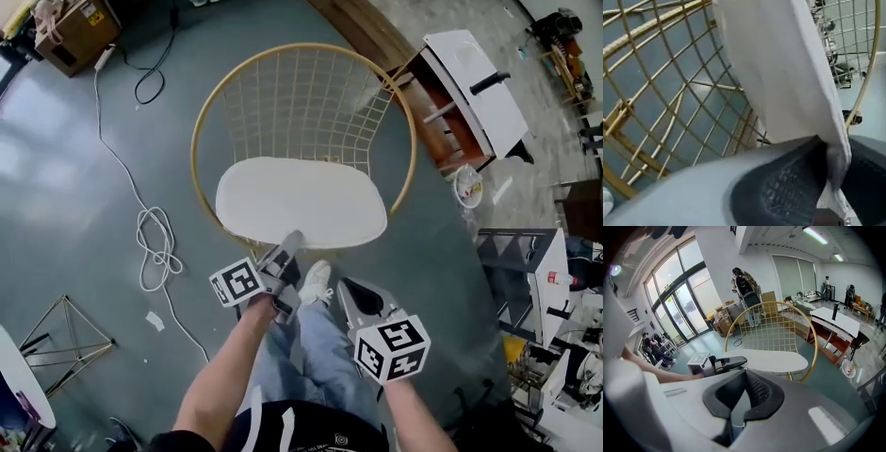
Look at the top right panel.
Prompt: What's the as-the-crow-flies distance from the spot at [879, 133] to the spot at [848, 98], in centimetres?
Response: Roughly 153 centimeters.

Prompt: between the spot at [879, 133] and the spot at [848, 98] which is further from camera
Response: The spot at [848, 98] sits farther back.

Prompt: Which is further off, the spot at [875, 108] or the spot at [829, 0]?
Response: My answer is the spot at [875, 108].

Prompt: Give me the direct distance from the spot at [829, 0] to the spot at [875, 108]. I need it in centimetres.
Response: The distance is about 369 centimeters.

